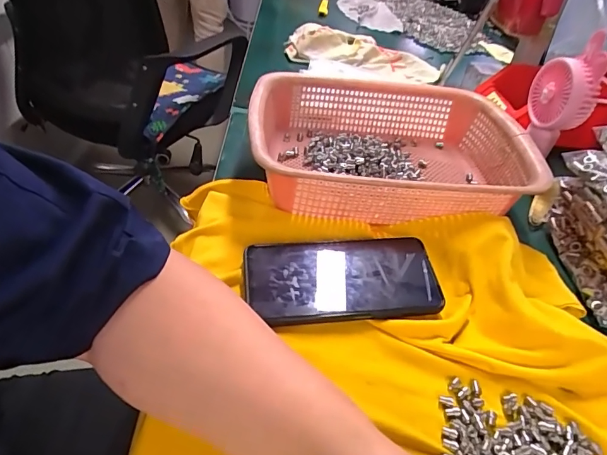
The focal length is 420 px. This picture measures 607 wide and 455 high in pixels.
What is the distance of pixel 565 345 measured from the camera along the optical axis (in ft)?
1.054

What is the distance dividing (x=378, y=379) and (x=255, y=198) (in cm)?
21.5

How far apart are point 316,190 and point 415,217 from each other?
10.4 cm

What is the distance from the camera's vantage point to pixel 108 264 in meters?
0.246

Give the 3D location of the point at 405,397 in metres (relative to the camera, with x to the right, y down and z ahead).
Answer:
(0.074, 0.123, 0.308)

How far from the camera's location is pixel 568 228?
0.431 metres

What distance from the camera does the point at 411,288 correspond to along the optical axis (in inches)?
14.06

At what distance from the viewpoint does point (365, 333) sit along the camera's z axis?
0.339 m

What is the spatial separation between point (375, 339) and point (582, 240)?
0.242 meters

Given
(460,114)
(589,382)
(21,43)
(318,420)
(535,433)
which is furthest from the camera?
(21,43)

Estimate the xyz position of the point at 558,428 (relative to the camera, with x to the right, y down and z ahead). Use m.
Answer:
(0.178, 0.140, 0.296)

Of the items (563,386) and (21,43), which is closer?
(563,386)

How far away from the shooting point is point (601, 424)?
0.308 metres

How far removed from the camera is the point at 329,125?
55.1 centimetres

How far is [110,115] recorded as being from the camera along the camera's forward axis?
106.3 centimetres

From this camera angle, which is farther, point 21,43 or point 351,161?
point 21,43

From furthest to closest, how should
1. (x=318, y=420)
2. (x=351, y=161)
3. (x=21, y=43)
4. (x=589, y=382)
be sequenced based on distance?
1. (x=21, y=43)
2. (x=351, y=161)
3. (x=589, y=382)
4. (x=318, y=420)

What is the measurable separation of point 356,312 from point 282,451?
0.470 feet

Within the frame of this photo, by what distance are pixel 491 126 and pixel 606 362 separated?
0.287m

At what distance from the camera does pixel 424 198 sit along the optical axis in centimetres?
39.3

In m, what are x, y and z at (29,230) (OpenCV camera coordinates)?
(-0.139, 0.002, 0.216)

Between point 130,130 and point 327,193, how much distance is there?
0.860m

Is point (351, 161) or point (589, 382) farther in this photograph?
point (351, 161)
